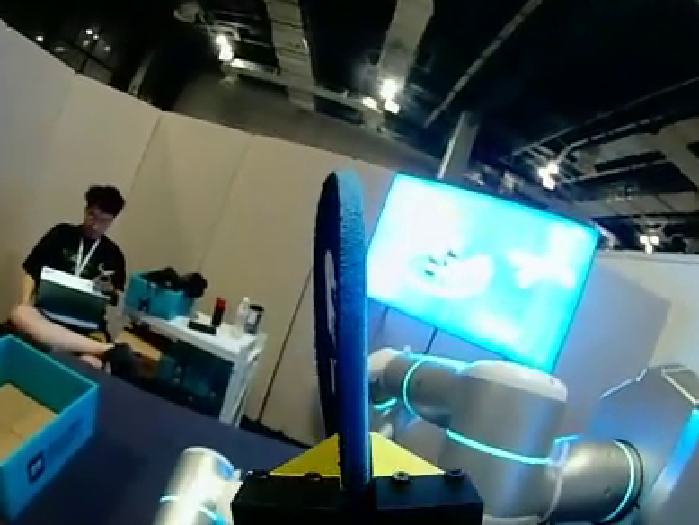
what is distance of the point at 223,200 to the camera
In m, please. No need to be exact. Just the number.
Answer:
2.4
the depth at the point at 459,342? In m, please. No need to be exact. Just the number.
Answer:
2.1
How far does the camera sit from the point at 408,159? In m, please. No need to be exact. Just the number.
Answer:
6.3
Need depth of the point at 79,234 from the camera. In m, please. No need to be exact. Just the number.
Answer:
1.7
